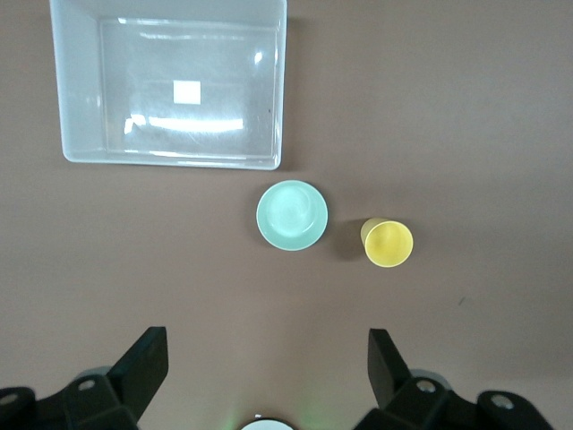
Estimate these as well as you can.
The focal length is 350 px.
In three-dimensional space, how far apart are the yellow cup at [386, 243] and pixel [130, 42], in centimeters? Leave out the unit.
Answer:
54.3
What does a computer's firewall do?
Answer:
It monitors network traffic and blocks connections that its rules don't allow.
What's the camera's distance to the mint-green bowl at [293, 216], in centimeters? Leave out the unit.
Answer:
62.6
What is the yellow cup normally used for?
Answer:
It is normally used for holding a drink.
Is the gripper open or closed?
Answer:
It is open.
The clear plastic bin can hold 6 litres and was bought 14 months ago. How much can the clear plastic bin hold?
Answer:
The clear plastic bin can hold 6 litres.
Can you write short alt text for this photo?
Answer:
A clear plastic bin, a mint-green bowl and a yellow cup sit on a plain surface in front of two black gripper fingers.
